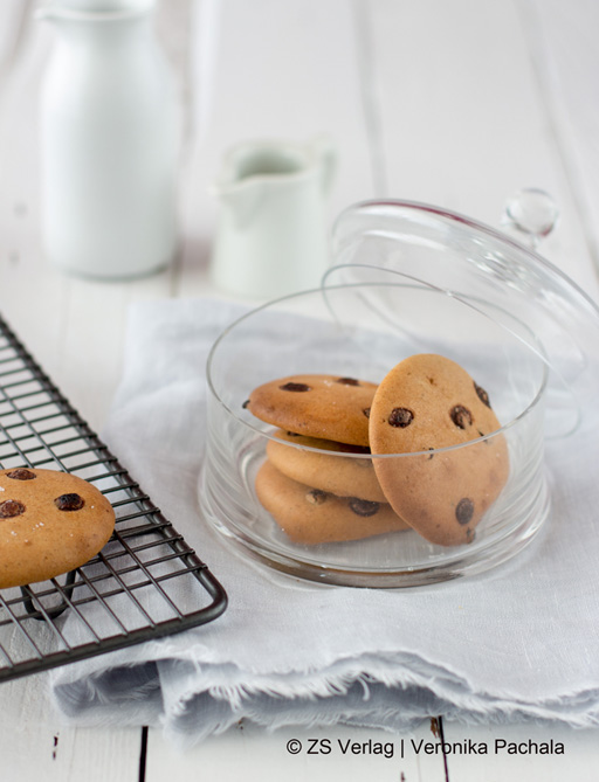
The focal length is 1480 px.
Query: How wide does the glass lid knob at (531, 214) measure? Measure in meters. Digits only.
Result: 0.022
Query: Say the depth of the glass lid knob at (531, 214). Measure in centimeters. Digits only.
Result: 61.8
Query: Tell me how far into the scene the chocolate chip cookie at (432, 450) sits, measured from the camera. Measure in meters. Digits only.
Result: 0.533
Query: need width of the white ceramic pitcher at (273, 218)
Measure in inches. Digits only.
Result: 2.3
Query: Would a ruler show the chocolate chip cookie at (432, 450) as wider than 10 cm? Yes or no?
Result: No.
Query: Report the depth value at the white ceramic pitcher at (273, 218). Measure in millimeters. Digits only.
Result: 778
